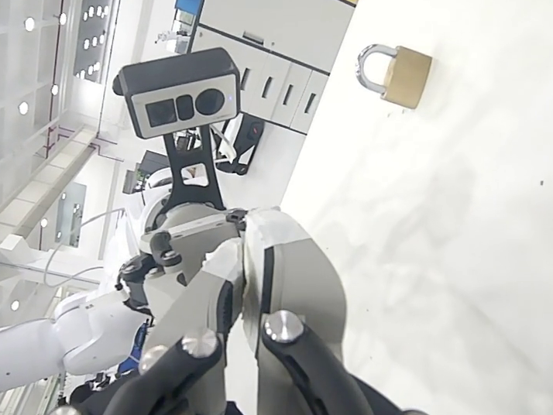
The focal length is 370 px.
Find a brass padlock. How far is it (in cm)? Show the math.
Location: (408, 67)
Edge pixels: (382, 98), (399, 47)
Apparent size = sqrt((399 - 382)^2 + (98 - 47)^2) = 54 px
Actual size ≈ 4.3 cm
Depth = focal length * actual size / apparent size = 370 * 4.3 / 54 = 29.5 cm
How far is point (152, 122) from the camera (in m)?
0.221
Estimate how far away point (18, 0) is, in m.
4.893
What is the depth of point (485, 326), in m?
0.212
